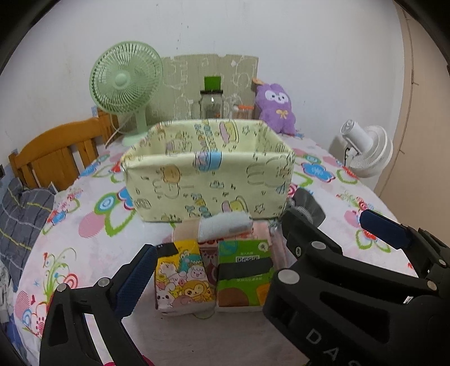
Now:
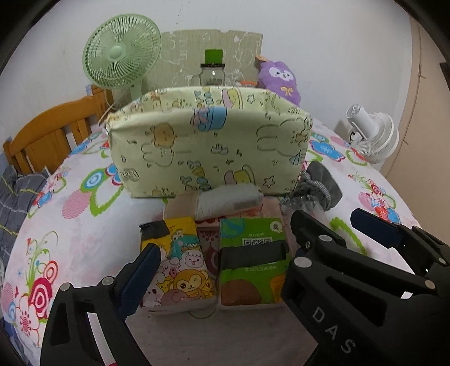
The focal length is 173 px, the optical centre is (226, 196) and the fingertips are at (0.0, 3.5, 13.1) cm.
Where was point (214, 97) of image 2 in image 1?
[213, 129]
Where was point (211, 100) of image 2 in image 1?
[210, 132]
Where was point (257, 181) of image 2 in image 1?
[249, 208]
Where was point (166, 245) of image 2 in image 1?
[176, 262]
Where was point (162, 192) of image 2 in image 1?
[170, 218]
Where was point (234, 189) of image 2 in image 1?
[230, 217]
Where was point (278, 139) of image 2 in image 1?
[265, 174]
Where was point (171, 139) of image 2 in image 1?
[178, 176]
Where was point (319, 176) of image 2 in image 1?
[302, 202]
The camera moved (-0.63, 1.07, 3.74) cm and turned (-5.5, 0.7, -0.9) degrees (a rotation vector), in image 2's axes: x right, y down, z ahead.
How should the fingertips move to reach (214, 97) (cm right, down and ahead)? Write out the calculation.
Same point in image 1: (213, 129)
Lens distortion: too large to triangulate
Depth by eye ≈ 24.3 cm
Right of the camera ≈ -1.9 cm
Down from the camera ≈ -15.8 cm
From the fingertips = (right, down, depth) - fingertips = (-1.9, -15.8, 24.3) - (0.0, 3.5, 13.1) = (-1.9, -19.3, 11.2) cm
Between the fingers? no
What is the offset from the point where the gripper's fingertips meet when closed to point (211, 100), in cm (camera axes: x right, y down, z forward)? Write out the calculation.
Same point in image 1: (210, 132)
Lens distortion: too large to triangulate
Depth by eye ≈ 24.6 cm
Right of the camera ≈ -2.4 cm
Down from the camera ≈ -15.4 cm
From the fingertips = (right, down, depth) - fingertips = (-2.4, -15.4, 24.6) - (0.0, 3.5, 13.1) = (-2.4, -18.9, 11.5) cm
Between the fingers? no
